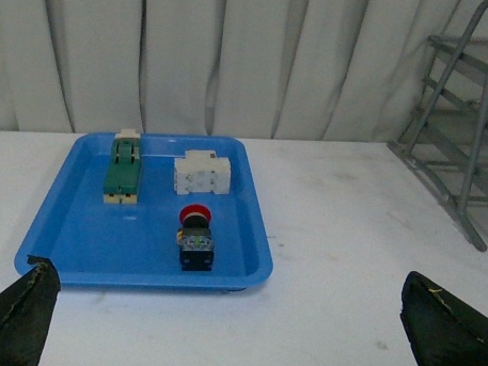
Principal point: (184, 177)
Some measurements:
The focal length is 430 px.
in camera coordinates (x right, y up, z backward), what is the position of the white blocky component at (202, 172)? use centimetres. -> (2.4, 0.8, -56.4)
